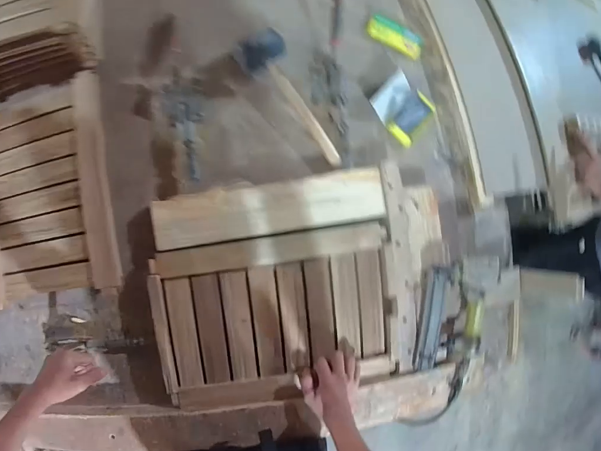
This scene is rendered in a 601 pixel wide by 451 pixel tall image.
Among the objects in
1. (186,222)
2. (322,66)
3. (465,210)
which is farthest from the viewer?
(465,210)

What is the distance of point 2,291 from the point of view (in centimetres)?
53.6

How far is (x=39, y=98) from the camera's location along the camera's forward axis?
57.0 centimetres

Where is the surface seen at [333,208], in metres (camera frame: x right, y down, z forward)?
(0.060, -0.030, 0.660)

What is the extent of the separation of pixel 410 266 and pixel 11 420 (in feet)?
2.353

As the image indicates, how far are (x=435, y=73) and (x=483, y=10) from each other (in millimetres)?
279

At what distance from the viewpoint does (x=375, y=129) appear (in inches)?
28.85

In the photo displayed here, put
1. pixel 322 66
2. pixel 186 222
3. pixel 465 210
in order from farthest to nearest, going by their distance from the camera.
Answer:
pixel 465 210 > pixel 322 66 > pixel 186 222

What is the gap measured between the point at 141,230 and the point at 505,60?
95.4 cm

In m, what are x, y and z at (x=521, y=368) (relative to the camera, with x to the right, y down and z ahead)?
(1.300, 0.744, 1.653)

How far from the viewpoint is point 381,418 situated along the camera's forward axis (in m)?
0.663

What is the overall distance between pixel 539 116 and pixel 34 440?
141.9 cm

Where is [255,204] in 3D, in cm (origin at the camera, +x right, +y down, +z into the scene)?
(-8.0, -3.6, 64.1)

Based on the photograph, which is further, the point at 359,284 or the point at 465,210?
the point at 465,210

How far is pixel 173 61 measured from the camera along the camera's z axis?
2.118ft

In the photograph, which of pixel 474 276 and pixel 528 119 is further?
pixel 528 119

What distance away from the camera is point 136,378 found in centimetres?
61.4

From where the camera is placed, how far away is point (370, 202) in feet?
2.214

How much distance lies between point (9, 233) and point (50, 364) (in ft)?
1.007

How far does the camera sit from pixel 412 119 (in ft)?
2.446

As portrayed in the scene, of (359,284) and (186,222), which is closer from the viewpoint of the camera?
(186,222)

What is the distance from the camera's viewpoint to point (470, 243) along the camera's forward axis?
0.762m

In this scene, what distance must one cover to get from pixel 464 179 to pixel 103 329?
2.726 ft
